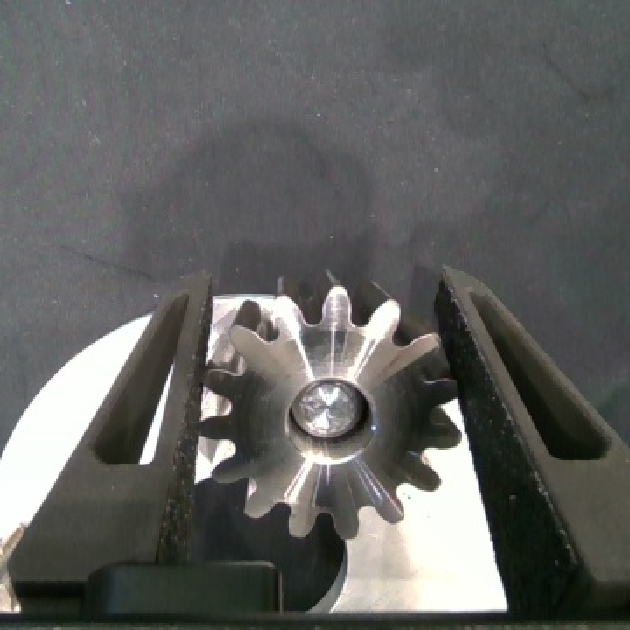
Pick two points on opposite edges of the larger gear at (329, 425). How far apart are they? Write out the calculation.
Actual span ~ 4.4 cm
Edge pixels: (326, 511), (334, 287)
Apparent span = sqrt((334 - 326)**2 + (511 - 287)**2) = 224 px
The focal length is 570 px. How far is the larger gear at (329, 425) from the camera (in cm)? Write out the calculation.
Distance = focal length * actual span / apparent span = 570 * 4.4 / 224 = 11.2 cm
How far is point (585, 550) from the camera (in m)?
0.065
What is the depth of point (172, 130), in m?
0.137
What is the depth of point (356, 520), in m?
0.111
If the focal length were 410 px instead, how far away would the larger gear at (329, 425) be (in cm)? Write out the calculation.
Distance = focal length * actual span / apparent span = 410 * 4.4 / 224 = 8.1 cm
